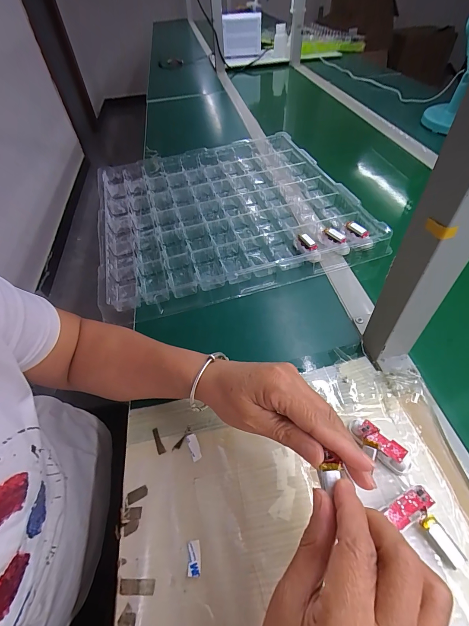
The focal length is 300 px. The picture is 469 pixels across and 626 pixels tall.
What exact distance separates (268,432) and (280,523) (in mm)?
107

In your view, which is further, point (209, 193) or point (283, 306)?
point (209, 193)

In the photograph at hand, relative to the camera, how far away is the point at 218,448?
31.8 centimetres

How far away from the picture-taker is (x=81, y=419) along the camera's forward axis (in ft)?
1.53

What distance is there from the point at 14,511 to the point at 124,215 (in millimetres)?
534

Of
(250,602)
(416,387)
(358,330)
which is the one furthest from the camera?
(358,330)

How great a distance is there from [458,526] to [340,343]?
0.665 feet

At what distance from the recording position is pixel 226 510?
0.28m

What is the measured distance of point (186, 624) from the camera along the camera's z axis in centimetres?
23.4

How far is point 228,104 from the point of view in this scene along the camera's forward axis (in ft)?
3.72

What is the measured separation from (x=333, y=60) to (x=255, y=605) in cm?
185.4

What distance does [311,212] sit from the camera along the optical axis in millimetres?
593

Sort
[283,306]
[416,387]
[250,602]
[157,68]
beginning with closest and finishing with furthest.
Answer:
1. [250,602]
2. [416,387]
3. [283,306]
4. [157,68]

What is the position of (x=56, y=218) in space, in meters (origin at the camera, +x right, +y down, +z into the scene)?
(-1.115, -0.593, 1.893)

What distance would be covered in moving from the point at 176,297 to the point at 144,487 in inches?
10.07

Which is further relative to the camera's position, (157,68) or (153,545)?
(157,68)

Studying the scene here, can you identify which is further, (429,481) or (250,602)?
(429,481)

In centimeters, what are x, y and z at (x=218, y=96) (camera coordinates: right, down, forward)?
(-6.3, -87.0, 121.5)

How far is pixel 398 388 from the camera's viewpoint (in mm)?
343

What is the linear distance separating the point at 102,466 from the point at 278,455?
0.26 metres

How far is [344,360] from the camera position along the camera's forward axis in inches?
14.75

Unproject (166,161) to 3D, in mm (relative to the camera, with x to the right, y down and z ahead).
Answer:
(-163, -364, 725)

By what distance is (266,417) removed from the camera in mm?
234
